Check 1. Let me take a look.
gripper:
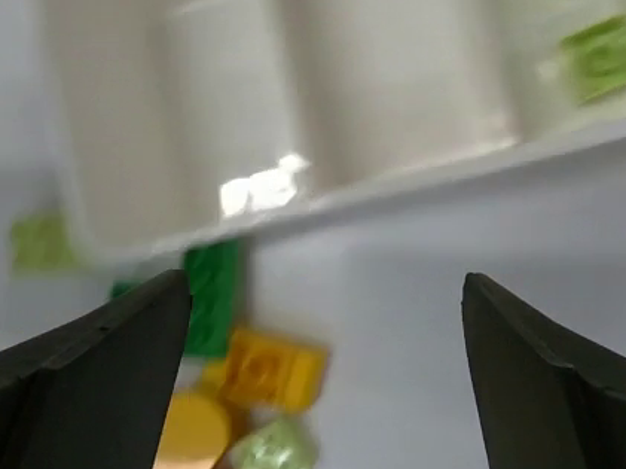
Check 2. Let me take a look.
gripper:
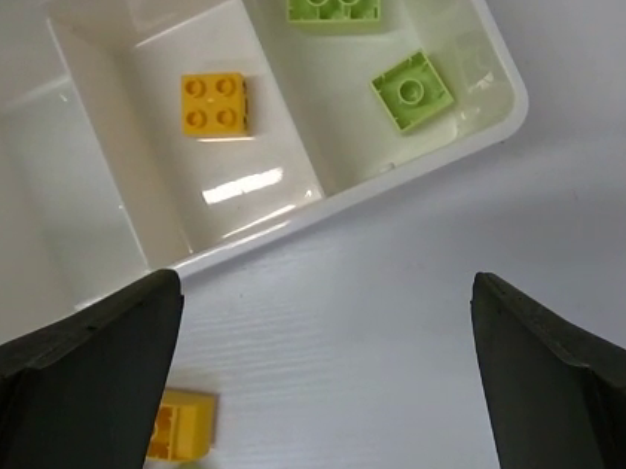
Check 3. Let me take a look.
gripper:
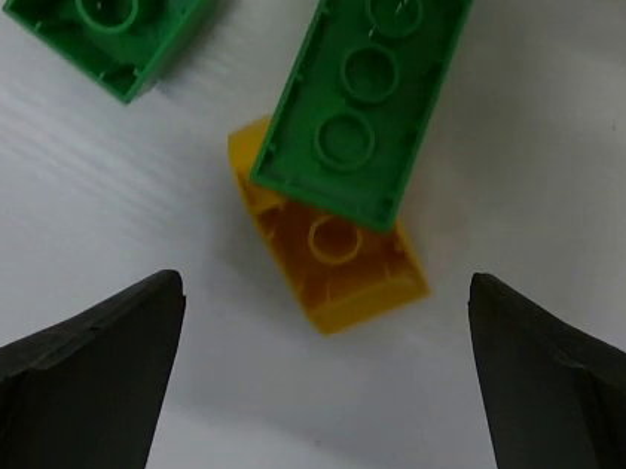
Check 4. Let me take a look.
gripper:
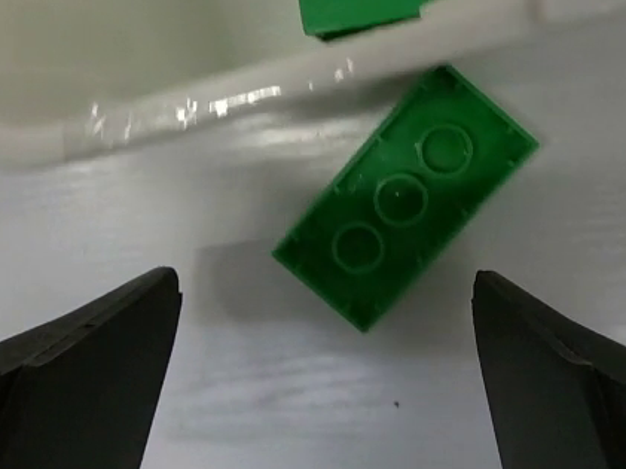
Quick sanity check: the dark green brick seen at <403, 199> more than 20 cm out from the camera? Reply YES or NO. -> NO.
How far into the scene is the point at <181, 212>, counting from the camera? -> Approx. 16.2 cm.
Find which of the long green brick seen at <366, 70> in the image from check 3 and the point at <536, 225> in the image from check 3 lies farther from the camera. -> The point at <536, 225> in the image from check 3.
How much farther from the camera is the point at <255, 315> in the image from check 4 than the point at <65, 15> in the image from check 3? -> 3.8 cm.
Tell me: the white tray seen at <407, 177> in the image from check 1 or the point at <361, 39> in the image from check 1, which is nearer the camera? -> The white tray seen at <407, 177> in the image from check 1.
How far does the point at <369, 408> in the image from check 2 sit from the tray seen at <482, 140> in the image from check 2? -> Approx. 17.3 cm.
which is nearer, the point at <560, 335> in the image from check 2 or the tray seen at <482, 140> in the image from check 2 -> The point at <560, 335> in the image from check 2.
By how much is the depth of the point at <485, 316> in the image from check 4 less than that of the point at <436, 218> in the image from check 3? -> 2.4 cm.
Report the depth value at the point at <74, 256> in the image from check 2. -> Approx. 34.2 cm.
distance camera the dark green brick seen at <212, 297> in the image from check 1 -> Approx. 29.8 cm.
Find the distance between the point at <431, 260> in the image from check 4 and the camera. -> Approx. 14.2 cm.
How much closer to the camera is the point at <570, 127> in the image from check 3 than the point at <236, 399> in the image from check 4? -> 2.2 cm.
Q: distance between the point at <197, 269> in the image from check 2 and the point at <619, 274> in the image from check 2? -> Approx. 22.2 cm.
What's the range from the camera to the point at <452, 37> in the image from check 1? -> Approx. 29.0 cm.
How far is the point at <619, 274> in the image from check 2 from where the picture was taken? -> Approx. 30.5 cm.
